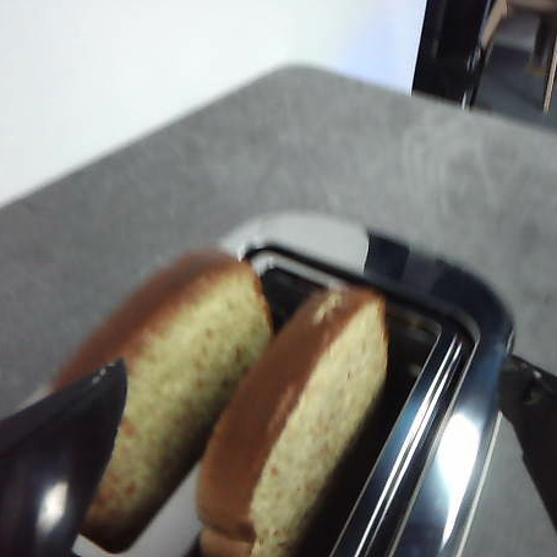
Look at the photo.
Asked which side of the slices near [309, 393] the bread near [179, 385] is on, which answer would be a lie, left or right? Right
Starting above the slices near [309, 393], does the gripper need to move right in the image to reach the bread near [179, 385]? No
